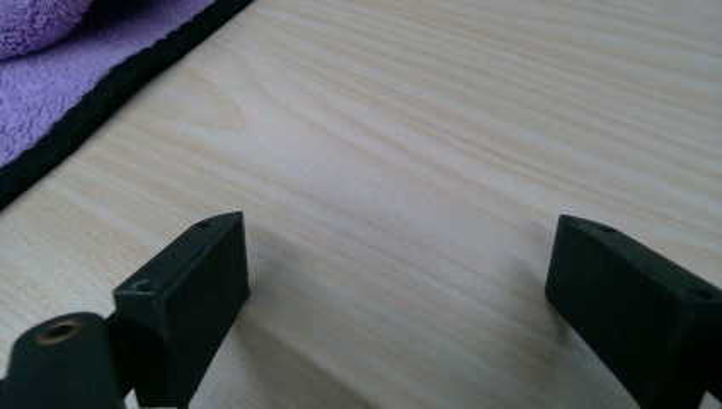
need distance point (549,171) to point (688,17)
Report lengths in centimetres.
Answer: I get 11 cm.
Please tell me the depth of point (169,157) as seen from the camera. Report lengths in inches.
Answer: 5 in or so.
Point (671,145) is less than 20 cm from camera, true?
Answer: Yes
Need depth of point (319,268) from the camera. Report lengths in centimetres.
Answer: I'd estimate 10 cm.
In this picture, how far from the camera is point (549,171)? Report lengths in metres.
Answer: Depth: 0.12 m.
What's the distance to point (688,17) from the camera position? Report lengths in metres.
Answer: Around 0.16 m.
